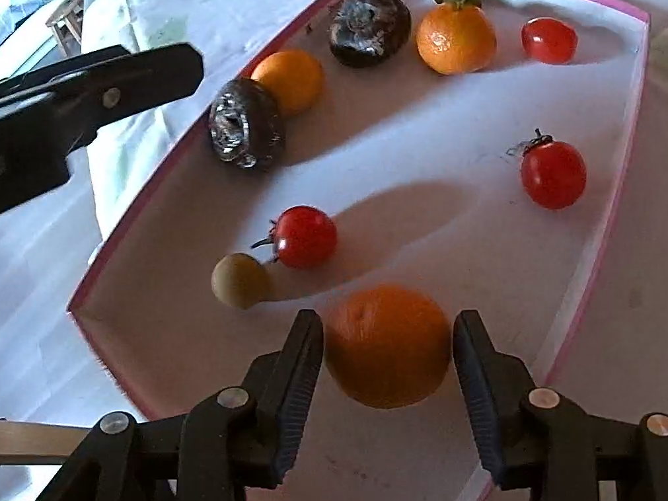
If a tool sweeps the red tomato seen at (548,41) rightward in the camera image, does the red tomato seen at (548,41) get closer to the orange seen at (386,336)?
No

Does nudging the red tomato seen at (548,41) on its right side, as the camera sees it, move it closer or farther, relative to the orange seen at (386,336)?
Closer

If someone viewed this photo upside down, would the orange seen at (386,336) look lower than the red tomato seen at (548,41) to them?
No

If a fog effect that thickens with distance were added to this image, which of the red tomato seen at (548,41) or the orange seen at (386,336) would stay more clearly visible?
The orange

